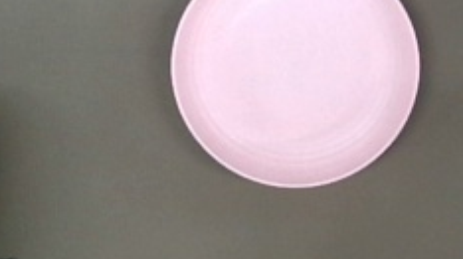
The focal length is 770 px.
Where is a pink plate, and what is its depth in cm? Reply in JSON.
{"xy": [295, 62], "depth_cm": 63.7}
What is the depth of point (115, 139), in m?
0.653
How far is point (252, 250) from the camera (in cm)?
66.6
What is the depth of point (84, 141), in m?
0.653
